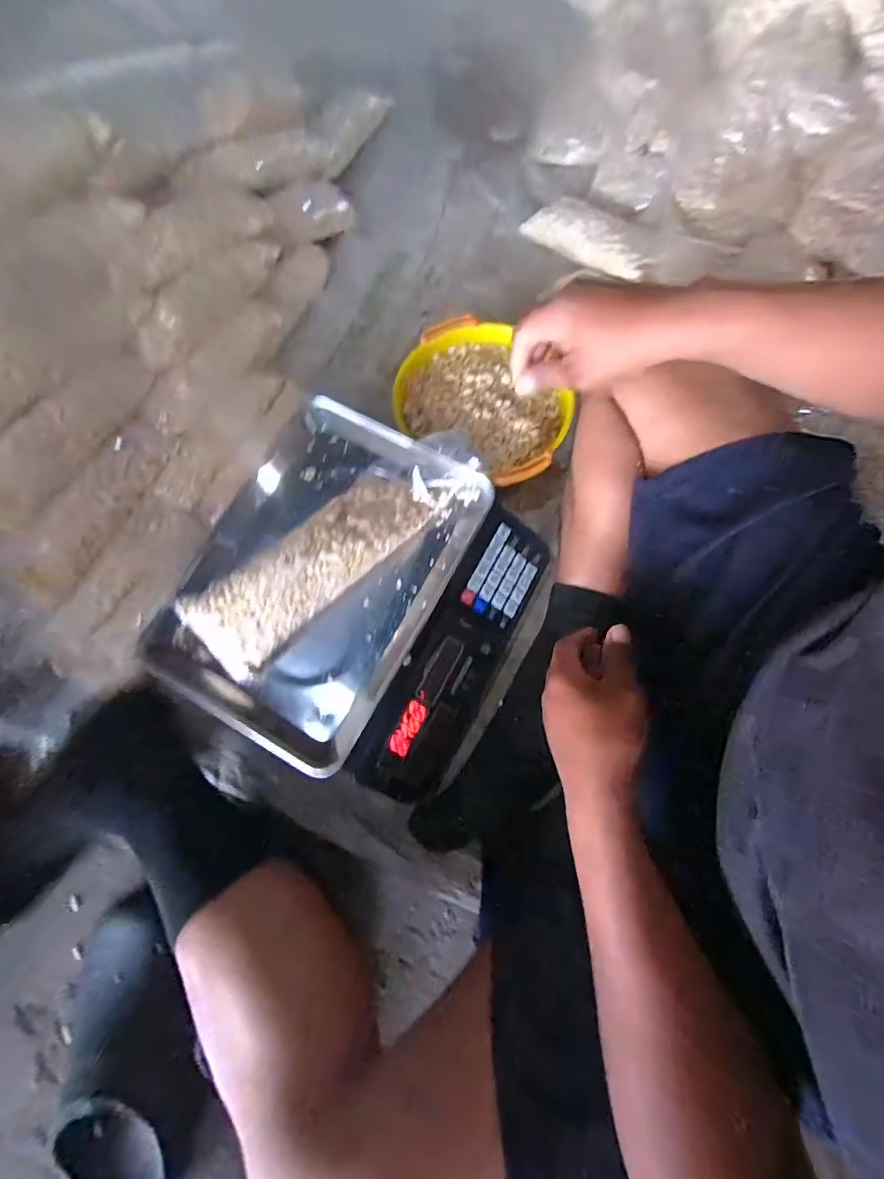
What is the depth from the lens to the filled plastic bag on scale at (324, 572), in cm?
44.7
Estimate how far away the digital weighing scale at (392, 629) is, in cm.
49.4
